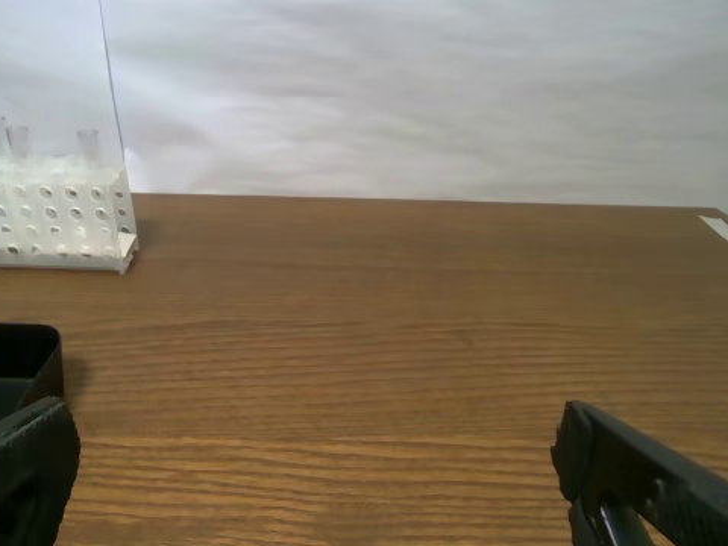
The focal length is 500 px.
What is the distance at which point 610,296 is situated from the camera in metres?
0.491

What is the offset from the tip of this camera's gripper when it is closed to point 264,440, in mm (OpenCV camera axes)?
(-53, 73, 202)

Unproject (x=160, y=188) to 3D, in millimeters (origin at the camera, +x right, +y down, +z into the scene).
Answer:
(-255, -105, 598)

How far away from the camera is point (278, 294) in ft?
1.441

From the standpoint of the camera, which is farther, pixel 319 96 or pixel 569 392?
pixel 319 96

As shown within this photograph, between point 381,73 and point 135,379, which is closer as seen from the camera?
point 135,379

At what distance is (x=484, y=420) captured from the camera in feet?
1.100

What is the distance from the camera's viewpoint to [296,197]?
62.3 cm

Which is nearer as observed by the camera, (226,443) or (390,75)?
(226,443)

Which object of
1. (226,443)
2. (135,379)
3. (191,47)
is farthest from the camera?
(191,47)

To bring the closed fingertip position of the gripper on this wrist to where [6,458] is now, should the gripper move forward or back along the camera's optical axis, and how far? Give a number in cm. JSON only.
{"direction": "back", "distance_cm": 2.6}

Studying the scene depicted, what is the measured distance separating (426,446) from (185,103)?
0.457 meters

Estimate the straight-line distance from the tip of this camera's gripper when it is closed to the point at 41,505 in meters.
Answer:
0.051

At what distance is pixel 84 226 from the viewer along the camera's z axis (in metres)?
0.421

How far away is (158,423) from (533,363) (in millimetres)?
277

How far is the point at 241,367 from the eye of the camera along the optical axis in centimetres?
35.4

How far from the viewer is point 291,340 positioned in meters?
0.387

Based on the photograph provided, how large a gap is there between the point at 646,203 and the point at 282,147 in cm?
49.2

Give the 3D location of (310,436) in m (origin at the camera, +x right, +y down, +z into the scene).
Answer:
(-0.034, 0.102, 0.307)

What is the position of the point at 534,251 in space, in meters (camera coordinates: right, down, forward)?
(0.184, -0.024, 0.558)

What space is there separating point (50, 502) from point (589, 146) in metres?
0.684

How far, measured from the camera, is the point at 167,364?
0.348 metres

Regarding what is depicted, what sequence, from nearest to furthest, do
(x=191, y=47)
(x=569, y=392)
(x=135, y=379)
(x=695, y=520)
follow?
(x=695, y=520)
(x=135, y=379)
(x=569, y=392)
(x=191, y=47)

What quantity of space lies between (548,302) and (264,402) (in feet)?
0.921

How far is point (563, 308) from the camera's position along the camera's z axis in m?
0.465

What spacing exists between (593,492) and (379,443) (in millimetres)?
236

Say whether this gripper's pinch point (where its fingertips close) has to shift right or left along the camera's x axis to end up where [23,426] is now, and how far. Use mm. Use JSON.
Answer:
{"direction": "left", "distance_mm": 49}
